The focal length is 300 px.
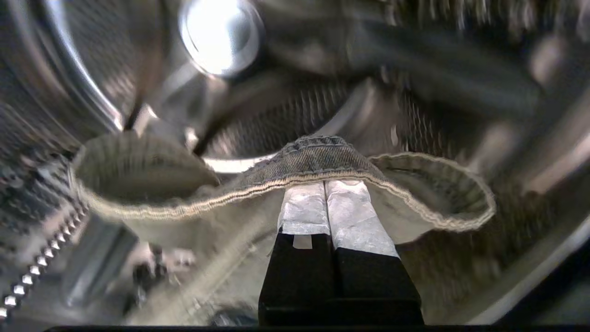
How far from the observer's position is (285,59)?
471 mm
